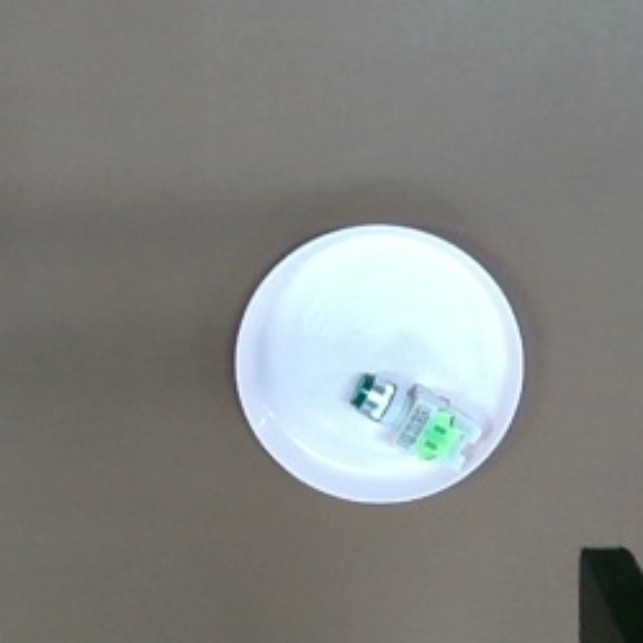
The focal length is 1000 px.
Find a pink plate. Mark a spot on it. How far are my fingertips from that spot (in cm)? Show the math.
Where the fingertips would meet: at (287, 569), depth ≈ 16.4 cm
Pink plate: at (322, 333), depth ≈ 64.8 cm
Ahead = object depth − fingertip depth = 64.8 − 16.4 = 48.4 cm
Right of the fingertips ≈ -0.9 cm
Down from the fingertips ≈ 2.2 cm
Total distance = √(ahead² + right² + down²) = √(48.4² + (-0.9)² + 2.2²) = 48.5 cm
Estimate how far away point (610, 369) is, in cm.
65.3
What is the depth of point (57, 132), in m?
0.642
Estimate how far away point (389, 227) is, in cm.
63.6
